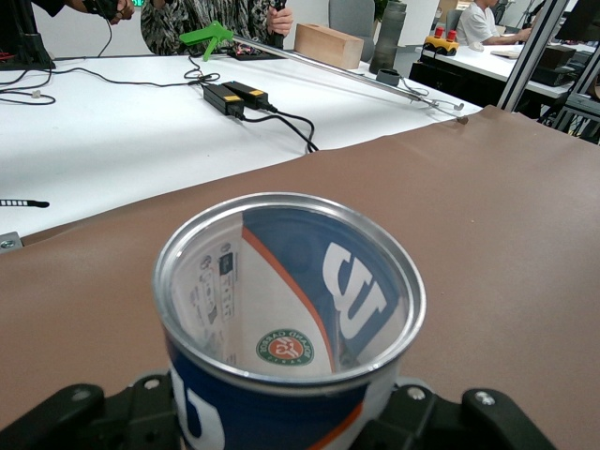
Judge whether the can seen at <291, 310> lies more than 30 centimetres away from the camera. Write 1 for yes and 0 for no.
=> 0
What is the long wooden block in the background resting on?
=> The wooden block is resting on the white table.
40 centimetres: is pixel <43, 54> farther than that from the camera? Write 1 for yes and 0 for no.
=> 1
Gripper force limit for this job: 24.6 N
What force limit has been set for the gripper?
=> 24.6 N
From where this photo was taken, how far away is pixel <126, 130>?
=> roughly 62.6 centimetres
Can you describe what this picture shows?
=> A gripper's black fingers are around a blue and white can with an orange stripe above a brown-covered surface, with a white table holding cables, black adapters and a wooden block behind it, and people in the background.
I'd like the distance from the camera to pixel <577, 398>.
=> roughly 31.6 centimetres
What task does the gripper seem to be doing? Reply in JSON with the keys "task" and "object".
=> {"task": "grasping or holding", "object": "blue and white can"}
